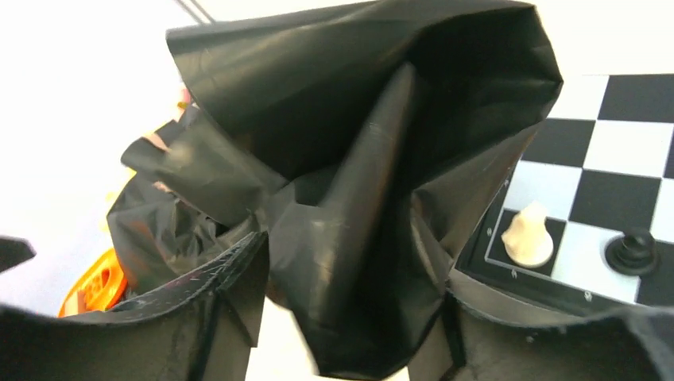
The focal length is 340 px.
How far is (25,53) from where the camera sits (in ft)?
1.659

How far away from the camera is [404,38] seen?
83 mm

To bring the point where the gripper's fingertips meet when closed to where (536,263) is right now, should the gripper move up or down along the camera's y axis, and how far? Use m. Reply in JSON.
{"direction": "down", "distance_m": 0.020}

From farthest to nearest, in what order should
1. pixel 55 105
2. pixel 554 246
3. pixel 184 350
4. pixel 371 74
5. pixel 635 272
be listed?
pixel 55 105
pixel 554 246
pixel 635 272
pixel 371 74
pixel 184 350

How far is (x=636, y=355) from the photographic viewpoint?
33mm

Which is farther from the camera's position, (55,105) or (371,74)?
(55,105)

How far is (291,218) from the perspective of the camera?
0.112 metres

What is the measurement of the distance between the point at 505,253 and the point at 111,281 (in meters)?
0.459

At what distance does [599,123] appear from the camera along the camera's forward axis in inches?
8.29

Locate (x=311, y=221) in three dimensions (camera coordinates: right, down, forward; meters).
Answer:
(-0.008, 0.008, 0.100)

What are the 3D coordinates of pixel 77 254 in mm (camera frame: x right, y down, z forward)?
(-447, 106, 584)

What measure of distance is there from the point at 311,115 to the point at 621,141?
0.665 ft

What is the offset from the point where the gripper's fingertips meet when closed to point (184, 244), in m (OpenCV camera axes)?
(-0.127, 0.024, 0.144)

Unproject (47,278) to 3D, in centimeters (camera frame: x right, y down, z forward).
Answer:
(-47.4, 14.0, 55.4)

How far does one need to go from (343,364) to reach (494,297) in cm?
4.6

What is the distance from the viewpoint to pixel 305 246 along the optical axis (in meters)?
0.101

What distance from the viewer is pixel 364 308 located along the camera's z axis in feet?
0.331

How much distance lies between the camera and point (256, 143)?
102 mm

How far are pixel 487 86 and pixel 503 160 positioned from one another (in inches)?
0.79

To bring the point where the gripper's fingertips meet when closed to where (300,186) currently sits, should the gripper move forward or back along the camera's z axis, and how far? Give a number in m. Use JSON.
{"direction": "back", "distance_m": 0.038}

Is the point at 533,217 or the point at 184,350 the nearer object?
the point at 184,350

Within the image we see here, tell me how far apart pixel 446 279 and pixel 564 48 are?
0.295 meters

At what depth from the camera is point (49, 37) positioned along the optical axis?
1.723 feet

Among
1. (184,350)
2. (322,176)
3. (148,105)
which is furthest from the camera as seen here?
(148,105)

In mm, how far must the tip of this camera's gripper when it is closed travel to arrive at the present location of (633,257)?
151

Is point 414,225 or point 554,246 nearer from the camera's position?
point 414,225

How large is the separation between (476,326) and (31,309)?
0.722m
